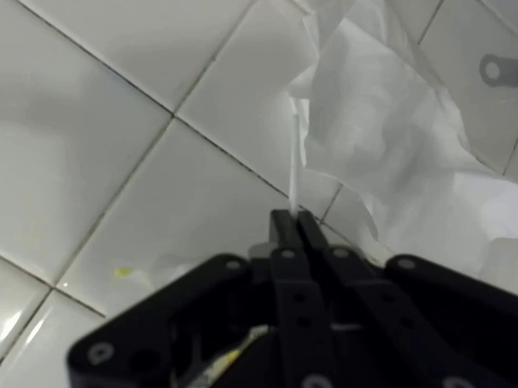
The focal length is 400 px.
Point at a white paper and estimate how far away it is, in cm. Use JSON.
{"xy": [382, 128], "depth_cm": 25.0}
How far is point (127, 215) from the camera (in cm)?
21.0
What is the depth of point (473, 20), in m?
0.302
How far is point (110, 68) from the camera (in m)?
0.215
